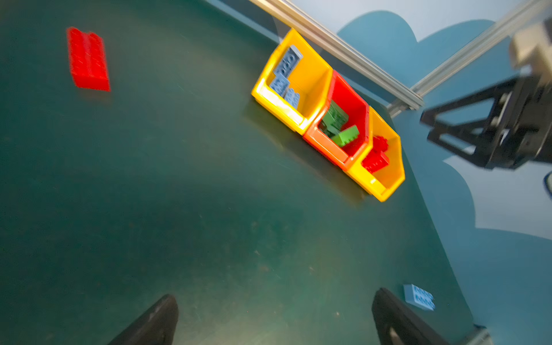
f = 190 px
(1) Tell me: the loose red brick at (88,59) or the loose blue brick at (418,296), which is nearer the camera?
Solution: The loose red brick, it seems.
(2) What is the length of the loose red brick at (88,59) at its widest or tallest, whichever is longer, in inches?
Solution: 2.6 in end to end.
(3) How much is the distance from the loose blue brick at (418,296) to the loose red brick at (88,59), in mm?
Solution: ~657 mm
